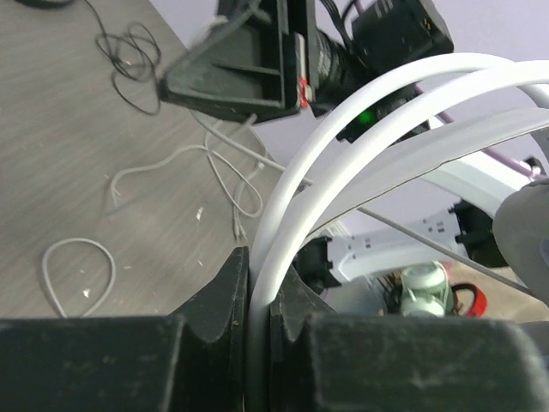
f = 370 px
Question: What is the distance between the camera and point <244, 245>?
[A] 430 mm
[B] 1106 mm
[C] 1773 mm
[D] 690 mm
Answer: D

Question: what is distance between point <105, 189> and point <124, 310>
[A] 112 mm
[B] 173 mm
[C] 268 mm
[D] 73 mm
Answer: B

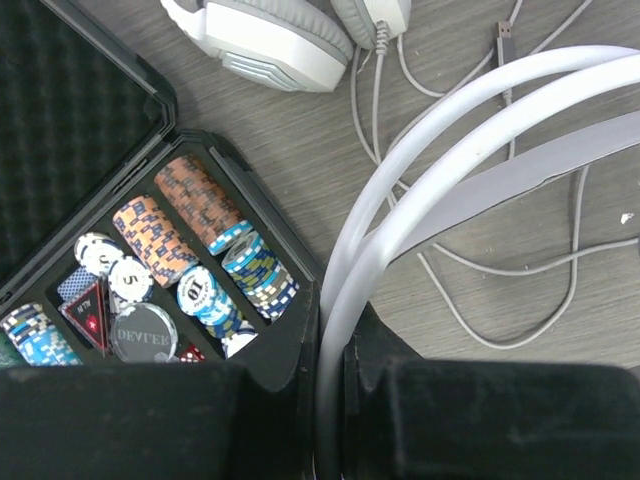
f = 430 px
Question: What is the distance between the camera and point <53, 130>?
[A] 157 mm
[B] 340 mm
Answer: B

Question: what is distance between point <562, 186> and point <285, 266>
[A] 705 mm
[B] 401 mm
[C] 1239 mm
[D] 228 mm
Answer: D

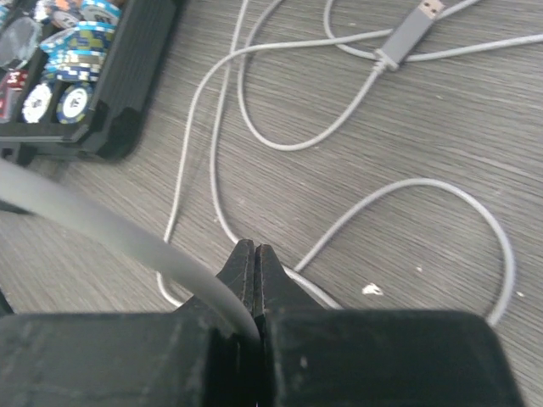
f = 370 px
Question: What is the distance between the camera and point <249, 117>?
[A] 589 mm
[B] 277 mm
Answer: B

Question: what is distance between point <75, 58> and point <411, 230>
[A] 282 mm
[B] 485 mm
Answer: A

